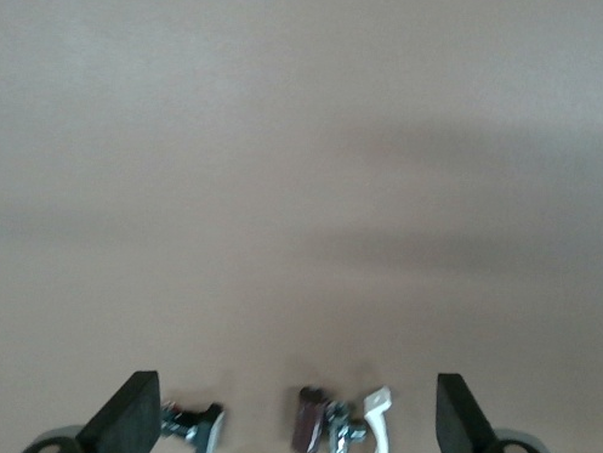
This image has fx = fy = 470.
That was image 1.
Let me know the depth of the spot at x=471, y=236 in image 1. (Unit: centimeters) 42.8cm
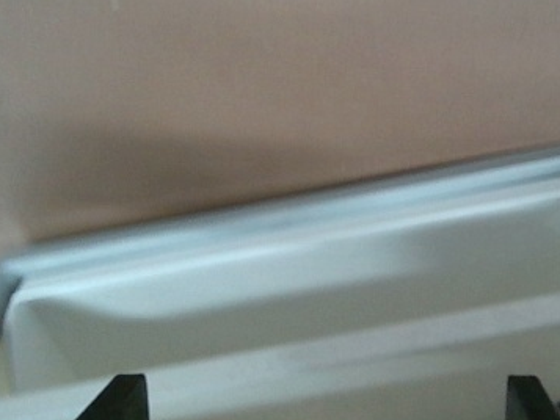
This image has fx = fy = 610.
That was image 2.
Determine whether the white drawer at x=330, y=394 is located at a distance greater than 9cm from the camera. yep
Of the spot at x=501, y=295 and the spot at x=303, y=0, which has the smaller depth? the spot at x=303, y=0
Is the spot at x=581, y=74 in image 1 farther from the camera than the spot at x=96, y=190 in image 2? yep
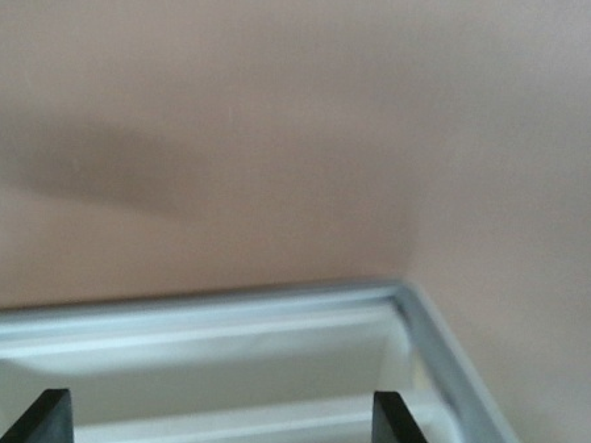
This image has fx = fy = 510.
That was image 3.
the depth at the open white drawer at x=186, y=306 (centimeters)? 29.9cm
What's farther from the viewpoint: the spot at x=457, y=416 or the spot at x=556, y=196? the spot at x=556, y=196
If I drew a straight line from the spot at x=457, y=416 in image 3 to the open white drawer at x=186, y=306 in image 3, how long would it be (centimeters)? 15.7cm
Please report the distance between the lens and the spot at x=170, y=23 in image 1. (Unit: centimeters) 38.6cm
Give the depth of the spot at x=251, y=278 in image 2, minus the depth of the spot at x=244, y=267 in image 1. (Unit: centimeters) -17.8cm
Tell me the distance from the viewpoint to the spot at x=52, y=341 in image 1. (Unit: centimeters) 46.4cm
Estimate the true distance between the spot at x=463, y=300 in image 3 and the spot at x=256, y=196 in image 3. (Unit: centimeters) 16.8cm
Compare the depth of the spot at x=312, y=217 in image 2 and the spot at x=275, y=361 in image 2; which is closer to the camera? the spot at x=275, y=361 in image 2
